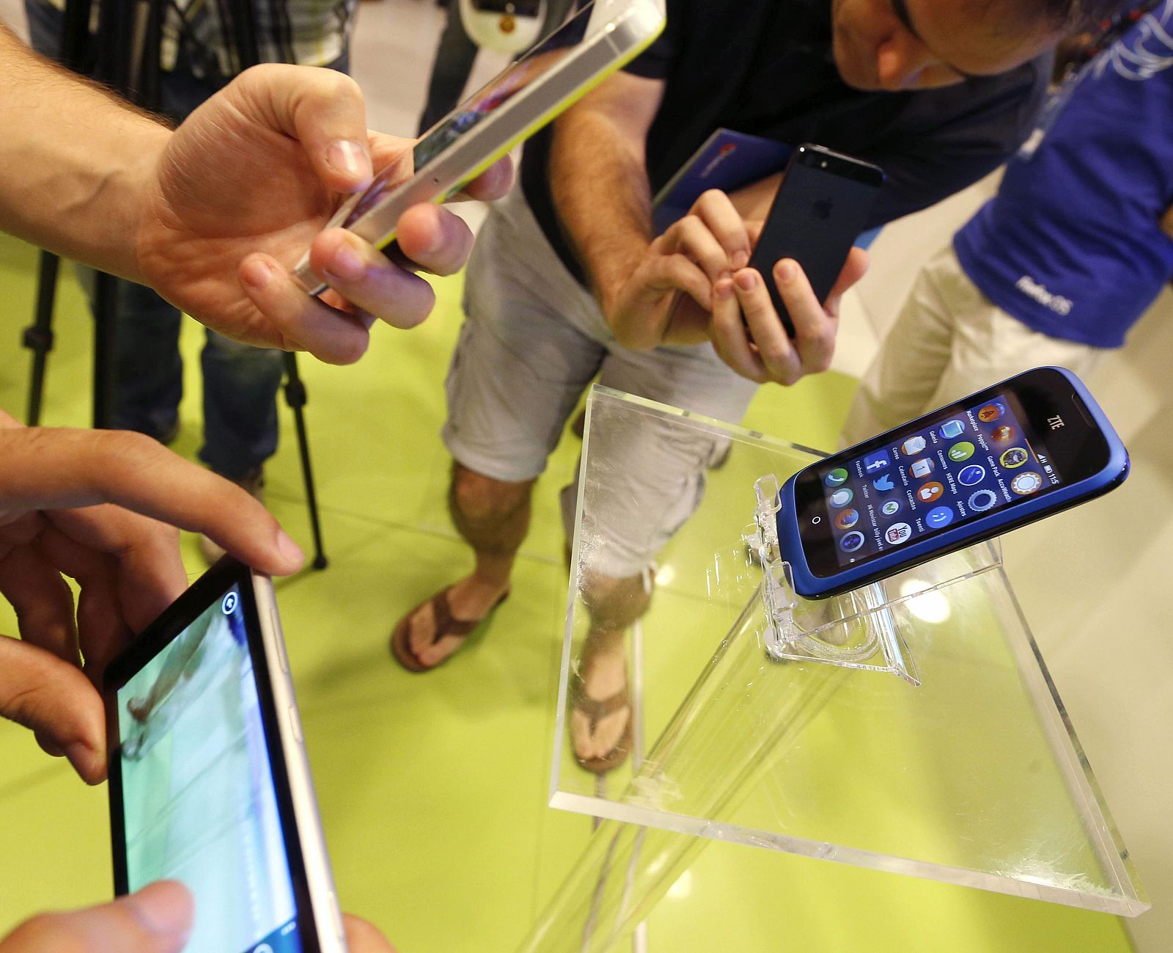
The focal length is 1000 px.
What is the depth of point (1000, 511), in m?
0.38
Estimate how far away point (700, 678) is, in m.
0.45
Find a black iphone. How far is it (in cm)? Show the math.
Pixel: (815, 218)
Edge pixels: (776, 307), (844, 155)
Apparent size = √((844 - 776)² + (307 - 155)²) = 167 px
Real size ≈ 8.6 cm
Depth = focal length · real size / apparent size = 1000 · 8.6 / 167 = 51.5 cm
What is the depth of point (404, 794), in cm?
67.6
